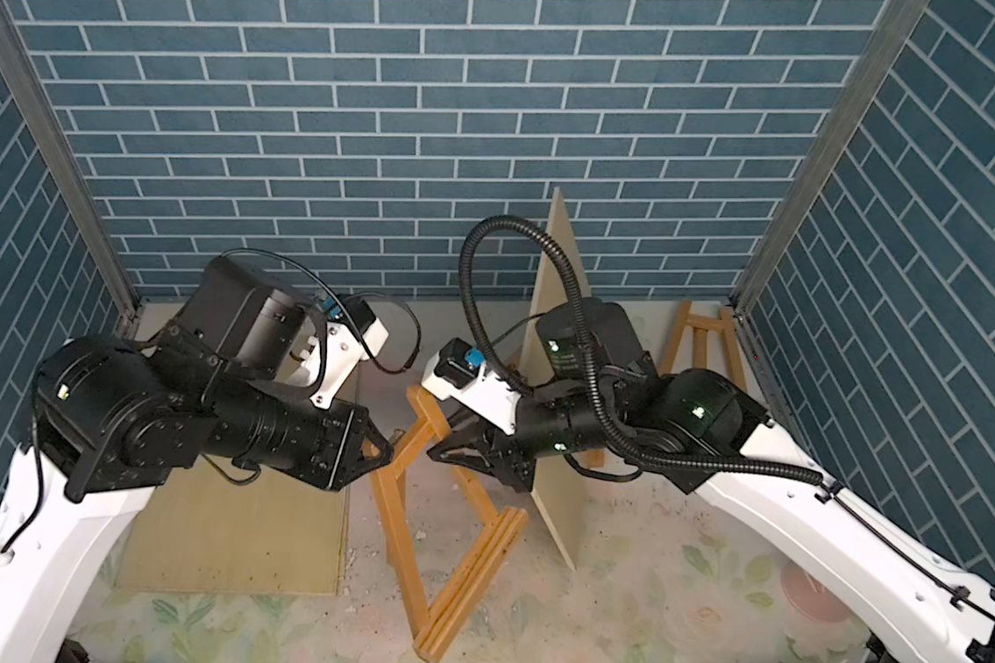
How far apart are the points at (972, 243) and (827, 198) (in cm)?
29.9
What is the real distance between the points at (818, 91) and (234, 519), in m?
1.064
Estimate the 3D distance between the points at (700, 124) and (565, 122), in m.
0.208
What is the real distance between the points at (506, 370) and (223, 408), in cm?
24.2
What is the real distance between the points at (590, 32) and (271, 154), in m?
0.506
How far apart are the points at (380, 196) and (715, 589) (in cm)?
78.5
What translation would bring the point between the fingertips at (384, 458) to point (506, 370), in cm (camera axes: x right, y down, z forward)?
10.4, -7.7, -1.4
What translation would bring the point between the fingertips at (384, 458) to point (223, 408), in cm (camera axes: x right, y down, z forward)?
-9.7, -5.5, -14.8
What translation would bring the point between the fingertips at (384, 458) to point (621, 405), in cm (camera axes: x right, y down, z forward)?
18.5, -5.1, -6.8
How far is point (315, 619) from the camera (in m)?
0.861
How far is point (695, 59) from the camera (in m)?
0.916
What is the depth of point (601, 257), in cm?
119.6
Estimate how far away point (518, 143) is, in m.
1.014
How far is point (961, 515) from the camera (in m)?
0.781
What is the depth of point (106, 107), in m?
0.966
